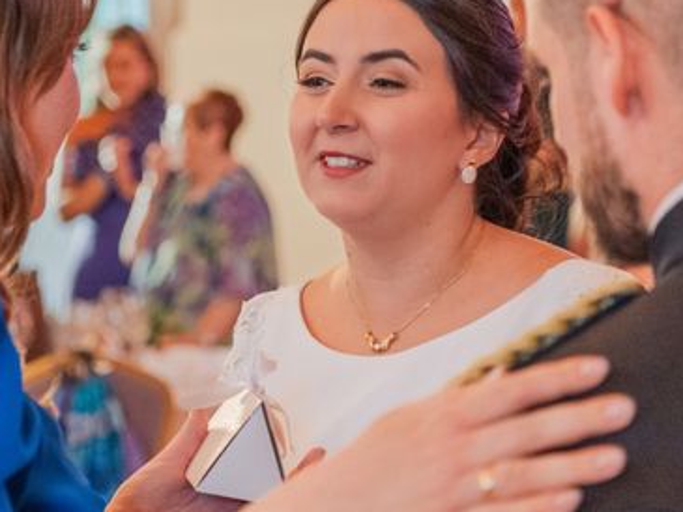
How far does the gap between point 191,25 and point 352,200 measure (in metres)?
6.06

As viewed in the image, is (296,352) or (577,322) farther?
(296,352)

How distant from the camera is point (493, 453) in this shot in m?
1.24

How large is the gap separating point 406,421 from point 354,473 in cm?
5

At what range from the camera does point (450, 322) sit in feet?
8.22

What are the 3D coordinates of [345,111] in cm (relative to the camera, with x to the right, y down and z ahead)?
(1, -20, 251)

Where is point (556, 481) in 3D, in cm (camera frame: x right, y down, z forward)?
(14, 15, 121)

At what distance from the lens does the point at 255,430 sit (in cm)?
194

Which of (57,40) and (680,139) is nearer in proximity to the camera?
(680,139)

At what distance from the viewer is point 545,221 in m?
3.05

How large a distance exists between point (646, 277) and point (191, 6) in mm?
5190

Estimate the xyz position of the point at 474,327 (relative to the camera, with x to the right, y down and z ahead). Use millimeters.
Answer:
(179, 97, 2458)

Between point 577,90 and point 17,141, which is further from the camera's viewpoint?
point 17,141

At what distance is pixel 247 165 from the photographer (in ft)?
26.9

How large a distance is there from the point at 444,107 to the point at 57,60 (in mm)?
1039

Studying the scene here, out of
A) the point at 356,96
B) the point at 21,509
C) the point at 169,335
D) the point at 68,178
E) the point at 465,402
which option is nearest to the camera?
the point at 465,402

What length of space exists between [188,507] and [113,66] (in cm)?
572

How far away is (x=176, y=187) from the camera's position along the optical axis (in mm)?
6983

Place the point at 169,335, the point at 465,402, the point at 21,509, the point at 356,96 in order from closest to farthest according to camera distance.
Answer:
1. the point at 465,402
2. the point at 21,509
3. the point at 356,96
4. the point at 169,335

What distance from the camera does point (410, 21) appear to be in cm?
252

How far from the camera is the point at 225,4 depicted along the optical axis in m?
8.34

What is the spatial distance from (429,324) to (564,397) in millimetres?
1266

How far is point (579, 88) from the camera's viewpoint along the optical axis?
1.31 m
